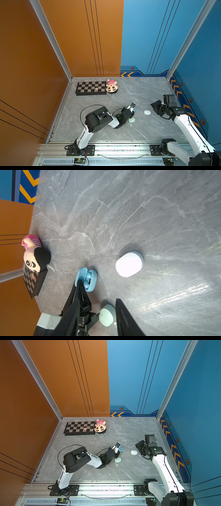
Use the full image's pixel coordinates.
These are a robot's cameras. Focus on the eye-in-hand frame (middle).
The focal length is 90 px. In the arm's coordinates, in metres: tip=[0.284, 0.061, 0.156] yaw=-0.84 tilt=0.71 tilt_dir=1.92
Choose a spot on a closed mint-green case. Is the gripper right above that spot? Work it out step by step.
Closed mint-green case: at (106, 315)
Going straight down, the gripper lands at: (133, 266)
Gap right in the image: about -0.057 m
Gap up in the image: about -0.143 m
Image right, in the arm's axes = (cos(yaw), sin(yaw)) = (cos(-0.84), sin(-0.84)) = (0.667, -0.745)
Image up, in the arm's axes = (-sin(yaw), cos(yaw)) = (0.745, 0.667)
Move = gap right * image right + gap up * image up = -0.057 * (0.667, -0.745) + (-0.143) * (0.745, 0.667) = (-0.145, -0.053) m
Goal = tip + move = (0.284, 0.061) + (-0.145, -0.053) = (0.139, 0.008) m
Length of the move = sqrt((-0.145)^2 + (-0.053)^2) = 0.154 m
Lined up (within 0.02 m)? 0.154 >= 0.02, so no
